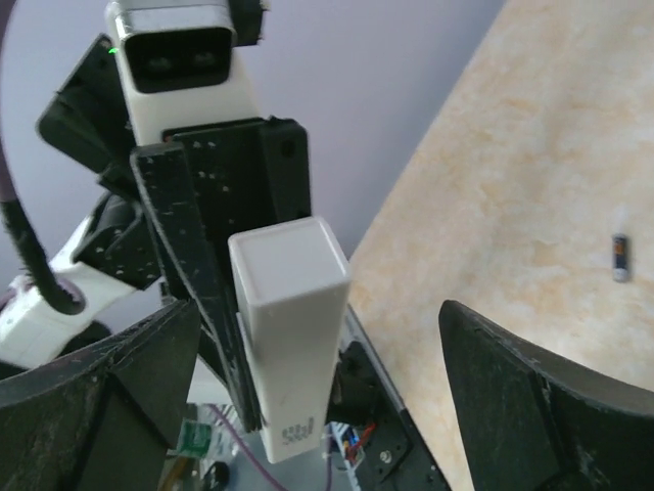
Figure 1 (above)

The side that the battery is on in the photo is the right.
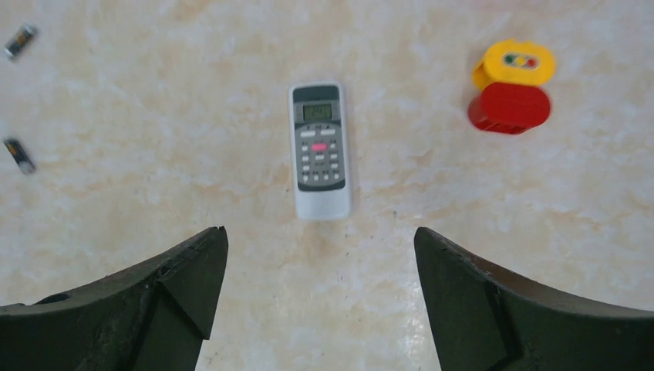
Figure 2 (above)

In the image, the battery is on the left.
